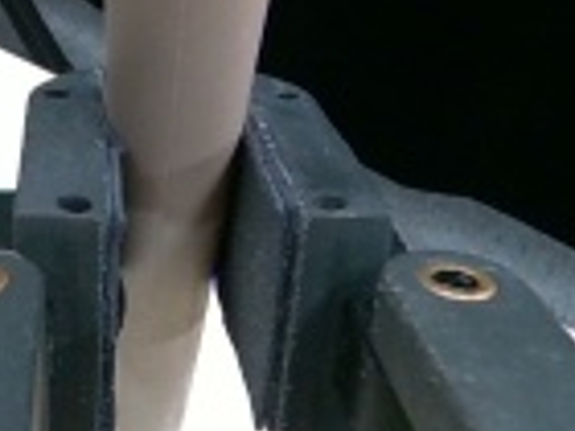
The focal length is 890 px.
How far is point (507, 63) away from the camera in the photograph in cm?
131.4

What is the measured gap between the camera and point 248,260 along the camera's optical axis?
96mm

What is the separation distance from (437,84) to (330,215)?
1319 mm

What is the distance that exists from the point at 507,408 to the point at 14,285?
38 mm

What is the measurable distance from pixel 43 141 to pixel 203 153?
0.017 m

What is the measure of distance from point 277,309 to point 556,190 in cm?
138.8

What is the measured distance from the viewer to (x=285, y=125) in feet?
0.329

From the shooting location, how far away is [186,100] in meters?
0.088

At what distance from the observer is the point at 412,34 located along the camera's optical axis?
133.3 centimetres

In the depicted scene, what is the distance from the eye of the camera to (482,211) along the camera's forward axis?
1.509 m

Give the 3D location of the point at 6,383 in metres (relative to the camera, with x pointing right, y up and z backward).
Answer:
(-0.020, -0.012, -0.061)

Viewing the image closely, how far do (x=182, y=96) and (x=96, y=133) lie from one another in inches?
0.47

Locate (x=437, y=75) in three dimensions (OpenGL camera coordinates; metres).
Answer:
(0.211, 0.206, -1.361)

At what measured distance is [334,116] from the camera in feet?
4.805

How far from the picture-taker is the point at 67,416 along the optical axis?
0.278 feet

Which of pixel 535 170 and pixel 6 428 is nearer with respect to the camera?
pixel 6 428

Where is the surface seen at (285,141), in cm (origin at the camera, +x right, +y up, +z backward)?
(-0.1, 0.8, -9.6)

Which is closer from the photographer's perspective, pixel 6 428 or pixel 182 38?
pixel 6 428

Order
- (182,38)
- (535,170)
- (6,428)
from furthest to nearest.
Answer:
(535,170) > (182,38) > (6,428)

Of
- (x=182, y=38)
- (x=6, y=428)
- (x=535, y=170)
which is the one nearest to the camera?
(x=6, y=428)

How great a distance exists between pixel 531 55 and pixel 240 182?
4.141 ft

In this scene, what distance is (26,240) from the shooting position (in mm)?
78
